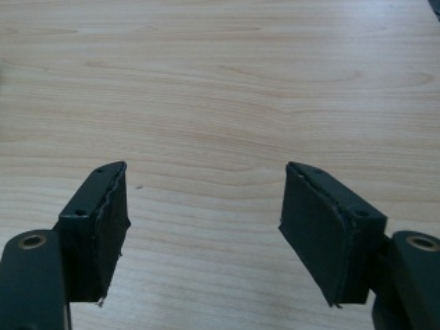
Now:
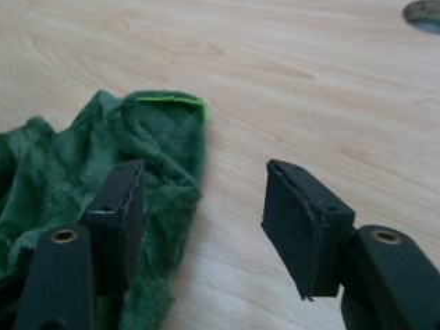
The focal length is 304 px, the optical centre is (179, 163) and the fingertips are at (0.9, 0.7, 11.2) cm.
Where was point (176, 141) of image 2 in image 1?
out of view
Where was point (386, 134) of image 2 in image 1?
[116, 49]
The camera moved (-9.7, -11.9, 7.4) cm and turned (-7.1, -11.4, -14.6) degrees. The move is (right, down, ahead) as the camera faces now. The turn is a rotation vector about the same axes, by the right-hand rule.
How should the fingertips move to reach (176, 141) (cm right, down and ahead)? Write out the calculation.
In image 1: out of view, so can't triangulate
Depth ~ 17.6 cm
Right of the camera = (x - centre x) * depth / focal length = (176 - 179) * 17.6 / 304 = -0.2 cm
Down from the camera = (y - centre y) * depth / focal length = (141 - 163) * 17.6 / 304 = -1.3 cm
From the fingertips = (right, down, depth) - fingertips = (-0.2, -1.3, 17.6) - (0.9, 0.7, 11.2) = (-1.1, -2.0, 6.4) cm
Between the fingers? no
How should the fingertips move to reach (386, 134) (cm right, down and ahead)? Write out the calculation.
In image 1: (116, 49)
Lens distortion: small
With the camera's turn undone = (116, 49) rotated by (7.1, 11.4, 14.6) degrees = (212, 0)
Parallax in x = 212 - 386 = -174 px
Pixels from centre = 212 - 179 = 33 px
Depth = (focal length * move right - pixels from centre * move ahead) / parallax = (304 * (-9.7) - 33 * 7.4) / (-174) = (-2948.8 - 244.2) / (-174) = -3193 / (-174) = 18.4 cm
Right of the camera ~ 12.7 cm
Down from the camera ~ -1.8 cm
From the fingertips = (right, down, depth) - fingertips = (12.7, -1.8, 18.4) - (0.9, 0.7, 11.2) = (11.8, -2.5, 7.2) cm
Between the fingers? no
